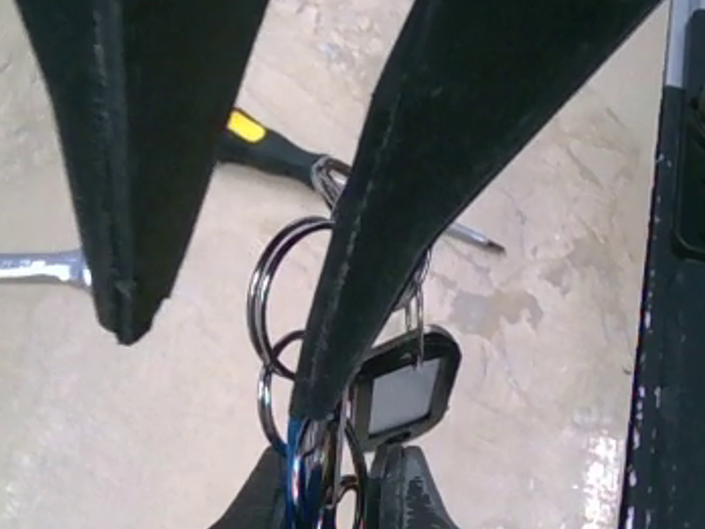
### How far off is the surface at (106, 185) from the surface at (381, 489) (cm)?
5.7

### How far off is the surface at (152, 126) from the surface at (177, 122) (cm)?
0.5

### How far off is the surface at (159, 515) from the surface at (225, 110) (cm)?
30.7

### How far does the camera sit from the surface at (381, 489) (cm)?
11.9

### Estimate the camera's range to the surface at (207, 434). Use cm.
39.6

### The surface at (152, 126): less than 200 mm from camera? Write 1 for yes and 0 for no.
1

